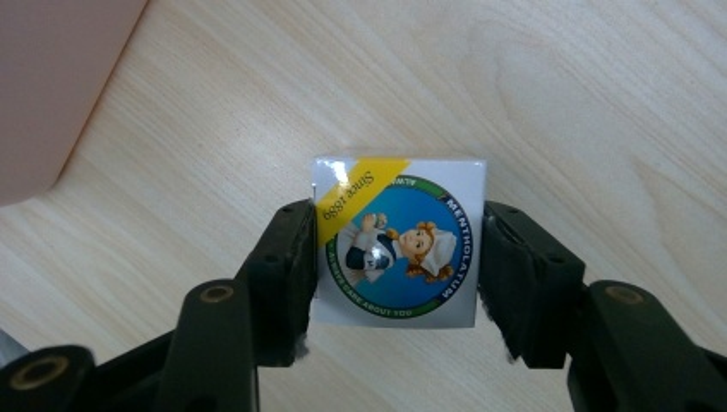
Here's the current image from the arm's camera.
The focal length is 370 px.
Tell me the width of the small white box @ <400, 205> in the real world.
Close to 3.6 centimeters.

